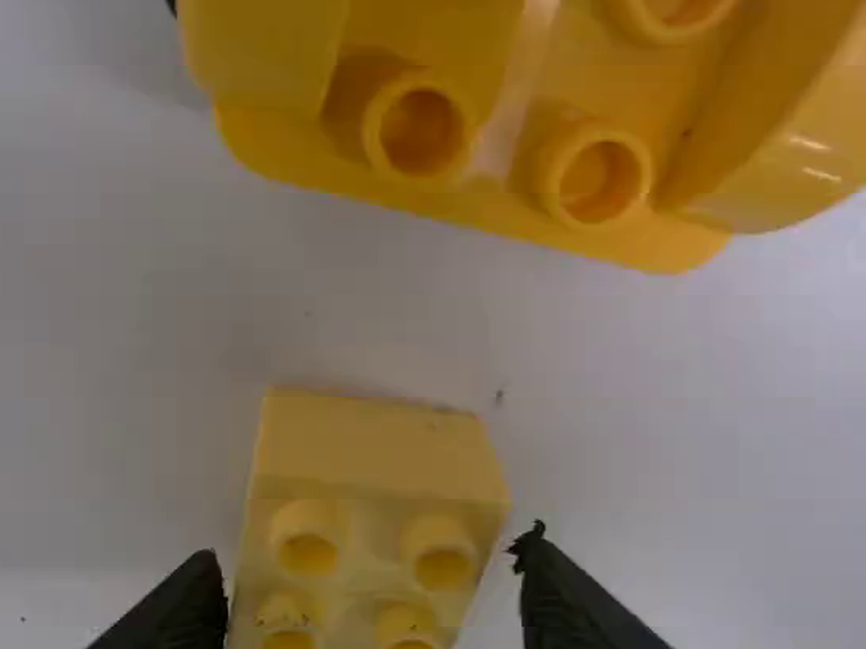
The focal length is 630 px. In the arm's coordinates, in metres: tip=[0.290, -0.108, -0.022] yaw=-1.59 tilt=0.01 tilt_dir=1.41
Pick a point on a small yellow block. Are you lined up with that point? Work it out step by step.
Small yellow block: at (378, 504)
Going straight down, the gripper lands at: (372, 578)
Offset right in the picture ≈ 0.002 m
Offset up in the picture ≈ 0.022 m
Picture right, in the arm's axes = (cos(yaw), sin(yaw)) = (cos(-1.59), sin(-1.59)) = (-0.019, -1.000)
Picture up, in the arm's axes = (-sin(yaw), cos(yaw)) = (1.000, -0.019)
Move = offset right × picture right + offset up × picture up = 0.002 × (-0.019, -1.000) + 0.022 × (1.000, -0.019) = (0.022, -0.002) m
Goal = tip + move = (0.290, -0.108) + (0.022, -0.002) = (0.312, -0.110) m
Distance to move = √(0.022² + (-0.002)²) = 0.022 m
Lined up (within 0.02 m)? 0.022 ≥ 0.02, so no
